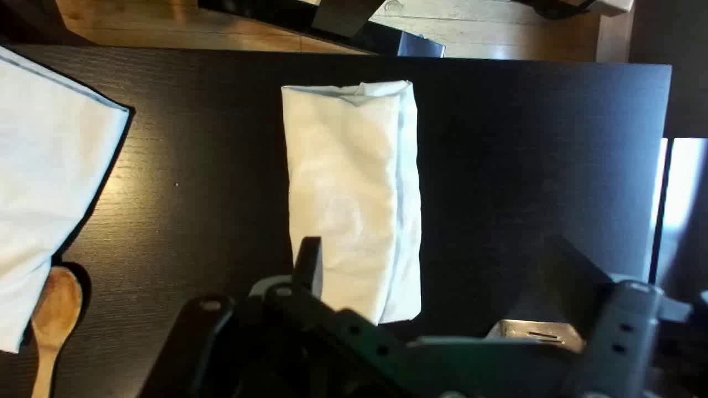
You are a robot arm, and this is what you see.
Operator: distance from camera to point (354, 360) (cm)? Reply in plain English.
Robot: The depth of point (354, 360) is 8 centimetres.
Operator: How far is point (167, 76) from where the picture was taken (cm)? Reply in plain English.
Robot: From the lens, point (167, 76) is about 40 centimetres away.
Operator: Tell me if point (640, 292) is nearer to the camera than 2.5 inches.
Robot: No.
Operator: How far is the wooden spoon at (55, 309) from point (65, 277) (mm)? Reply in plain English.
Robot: From the wooden spoon at (55, 309) to point (65, 277) it is 36 millimetres.
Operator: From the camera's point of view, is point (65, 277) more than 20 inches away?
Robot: No.
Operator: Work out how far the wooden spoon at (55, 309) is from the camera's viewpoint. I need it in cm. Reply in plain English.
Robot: The distance from the camera to the wooden spoon at (55, 309) is 41 centimetres.
